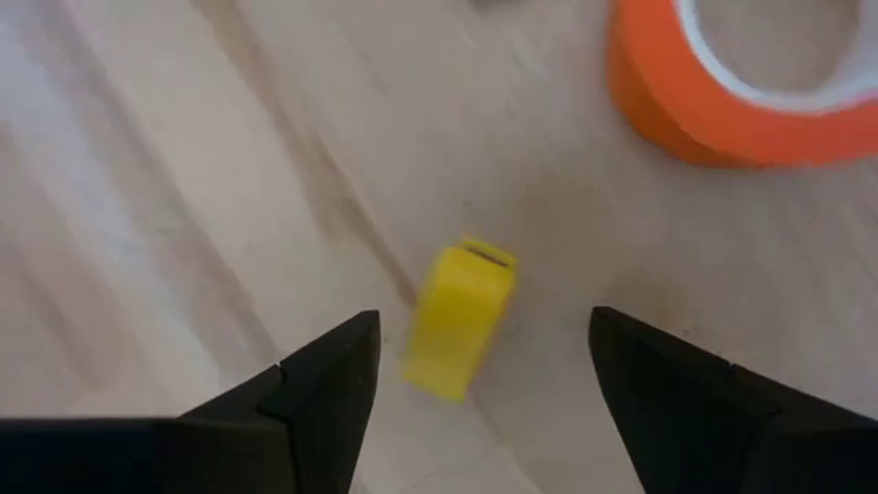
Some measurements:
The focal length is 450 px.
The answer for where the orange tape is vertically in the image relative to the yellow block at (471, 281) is up.
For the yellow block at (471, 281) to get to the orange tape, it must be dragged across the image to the right.
